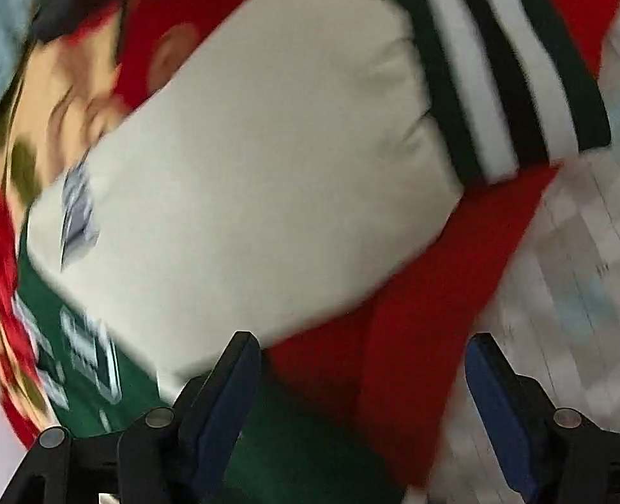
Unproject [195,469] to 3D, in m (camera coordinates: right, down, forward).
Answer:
(-0.024, 0.044, 0.068)

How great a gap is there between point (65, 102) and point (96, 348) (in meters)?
0.257

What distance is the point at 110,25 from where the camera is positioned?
261 millimetres

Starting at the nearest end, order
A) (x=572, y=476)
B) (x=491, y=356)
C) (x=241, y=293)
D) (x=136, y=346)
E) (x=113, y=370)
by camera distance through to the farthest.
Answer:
(x=572, y=476) < (x=491, y=356) < (x=241, y=293) < (x=136, y=346) < (x=113, y=370)

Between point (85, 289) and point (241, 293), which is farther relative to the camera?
point (85, 289)

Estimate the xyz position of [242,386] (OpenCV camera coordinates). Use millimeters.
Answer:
(-19, 37, 102)

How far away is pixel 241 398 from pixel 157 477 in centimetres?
4.2

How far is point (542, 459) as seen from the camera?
0.057 metres

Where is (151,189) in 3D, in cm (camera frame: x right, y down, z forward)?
(-9.2, -3.4, 21.1)

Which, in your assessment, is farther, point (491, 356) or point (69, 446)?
point (491, 356)

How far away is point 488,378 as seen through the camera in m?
0.088

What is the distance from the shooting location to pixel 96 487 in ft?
0.212

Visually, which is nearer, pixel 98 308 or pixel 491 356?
pixel 491 356

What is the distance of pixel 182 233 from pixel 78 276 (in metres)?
0.165

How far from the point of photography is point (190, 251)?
19.8 centimetres

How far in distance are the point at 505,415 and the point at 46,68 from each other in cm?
52.4

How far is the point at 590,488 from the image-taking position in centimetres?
4.4

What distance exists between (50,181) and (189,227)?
12.56 inches

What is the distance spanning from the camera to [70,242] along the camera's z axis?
0.955 feet

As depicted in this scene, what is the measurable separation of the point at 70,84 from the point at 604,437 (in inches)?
17.61

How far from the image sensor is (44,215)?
0.332m

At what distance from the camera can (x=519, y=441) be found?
0.065m

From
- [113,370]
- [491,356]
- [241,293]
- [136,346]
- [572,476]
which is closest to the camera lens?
[572,476]
